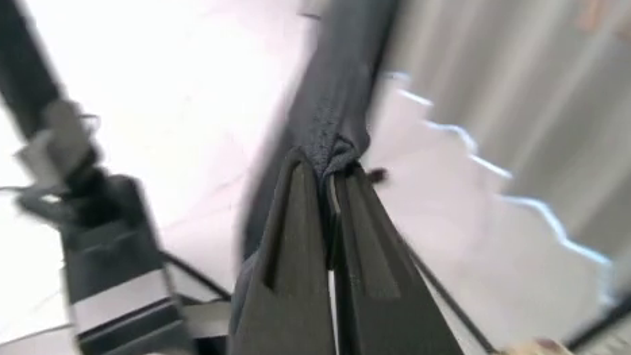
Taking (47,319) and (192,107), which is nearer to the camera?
(47,319)

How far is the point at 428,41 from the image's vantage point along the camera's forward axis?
5.550 feet

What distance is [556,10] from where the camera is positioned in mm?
1251

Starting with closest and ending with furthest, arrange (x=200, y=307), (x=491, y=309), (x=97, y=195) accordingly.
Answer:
(x=97, y=195), (x=200, y=307), (x=491, y=309)

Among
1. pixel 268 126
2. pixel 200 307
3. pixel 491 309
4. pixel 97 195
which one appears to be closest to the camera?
pixel 97 195

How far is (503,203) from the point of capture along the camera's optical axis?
1514 millimetres

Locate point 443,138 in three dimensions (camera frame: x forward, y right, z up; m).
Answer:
(1.701, 0.482, 0.152)

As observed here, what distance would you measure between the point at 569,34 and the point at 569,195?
0.48 metres

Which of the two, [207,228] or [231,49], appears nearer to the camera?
[207,228]

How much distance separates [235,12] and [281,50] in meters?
0.39

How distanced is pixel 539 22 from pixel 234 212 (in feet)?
3.49

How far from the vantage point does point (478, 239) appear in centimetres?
140.0

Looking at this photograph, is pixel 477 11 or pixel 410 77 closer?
pixel 477 11

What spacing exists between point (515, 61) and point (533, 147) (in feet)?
0.92

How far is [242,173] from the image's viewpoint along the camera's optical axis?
1.44 meters

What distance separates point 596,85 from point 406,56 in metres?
0.75

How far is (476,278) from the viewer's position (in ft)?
4.28

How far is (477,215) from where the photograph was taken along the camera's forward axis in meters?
1.47

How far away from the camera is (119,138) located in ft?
4.88

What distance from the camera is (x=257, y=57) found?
1.88m

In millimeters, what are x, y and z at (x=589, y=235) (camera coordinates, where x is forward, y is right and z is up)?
(1374, 823, -175)

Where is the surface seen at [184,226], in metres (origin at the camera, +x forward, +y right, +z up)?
(1.281, -0.397, -0.145)

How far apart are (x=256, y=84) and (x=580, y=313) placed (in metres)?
1.34
